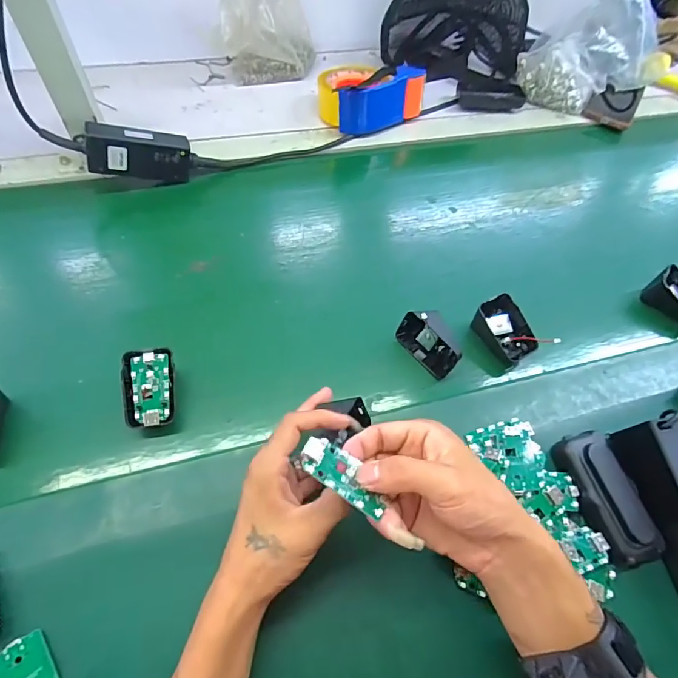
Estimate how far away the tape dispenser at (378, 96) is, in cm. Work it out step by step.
Endpoints: (335, 109), (424, 84)
Physical size ~ 14.1 cm
Size in the image = sqrt((424 - 335)**2 + (109 - 84)**2) = 92 px
Focal length ~ 430 px
Depth = focal length * physical size / size in the image = 430 * 14.1 / 92 = 65.9 cm
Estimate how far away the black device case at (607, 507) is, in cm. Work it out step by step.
Endpoints: (570, 436), (640, 566)
Physical size ~ 12.8 cm
Size in the image = sqrt((640 - 570)**2 + (566 - 436)**2) = 148 px
Depth = focal length * physical size / size in the image = 430 * 12.8 / 148 = 37.2 cm
